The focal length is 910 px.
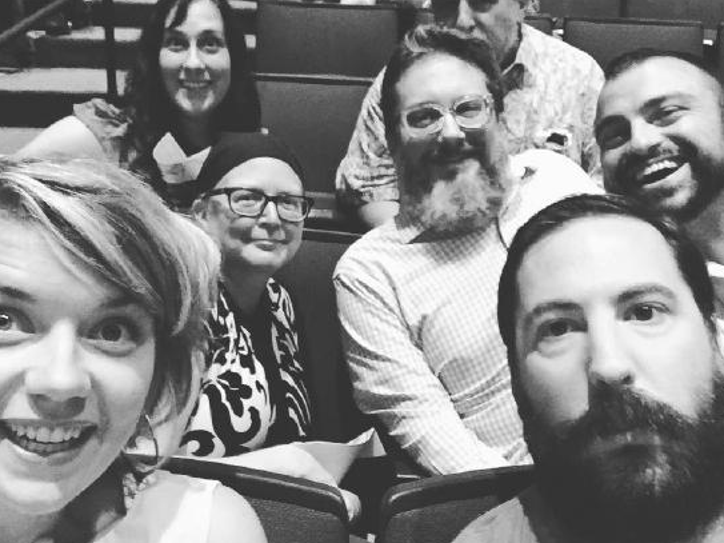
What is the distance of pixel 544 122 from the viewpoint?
1.70m

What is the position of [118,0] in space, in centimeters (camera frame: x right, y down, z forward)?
(-84, -93, 312)

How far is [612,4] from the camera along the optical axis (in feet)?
9.07

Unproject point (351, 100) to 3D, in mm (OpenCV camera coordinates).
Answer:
(-21, -342, 1830)

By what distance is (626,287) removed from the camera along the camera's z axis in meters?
0.71

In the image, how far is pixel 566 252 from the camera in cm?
74

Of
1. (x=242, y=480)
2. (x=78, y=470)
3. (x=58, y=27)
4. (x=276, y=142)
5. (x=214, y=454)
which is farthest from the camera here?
(x=58, y=27)

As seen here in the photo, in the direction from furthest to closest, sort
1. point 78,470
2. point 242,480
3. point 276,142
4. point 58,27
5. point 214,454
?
point 58,27, point 276,142, point 214,454, point 242,480, point 78,470

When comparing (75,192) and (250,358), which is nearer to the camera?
(75,192)

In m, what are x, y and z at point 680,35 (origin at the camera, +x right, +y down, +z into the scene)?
(0.78, -0.58, 2.24)

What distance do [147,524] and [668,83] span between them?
76 centimetres

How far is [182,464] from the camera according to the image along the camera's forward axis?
0.75 meters

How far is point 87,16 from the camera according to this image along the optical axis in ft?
10.1

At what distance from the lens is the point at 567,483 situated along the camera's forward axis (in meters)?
0.67

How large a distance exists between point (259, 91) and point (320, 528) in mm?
1259

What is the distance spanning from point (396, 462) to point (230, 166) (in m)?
0.42

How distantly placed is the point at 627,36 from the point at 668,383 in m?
1.76

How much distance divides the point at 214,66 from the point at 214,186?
0.46 meters

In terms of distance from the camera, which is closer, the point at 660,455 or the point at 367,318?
the point at 660,455

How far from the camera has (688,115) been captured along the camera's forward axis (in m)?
1.05

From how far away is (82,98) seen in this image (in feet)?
7.49

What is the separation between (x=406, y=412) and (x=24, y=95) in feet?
5.22

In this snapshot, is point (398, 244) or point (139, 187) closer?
point (139, 187)
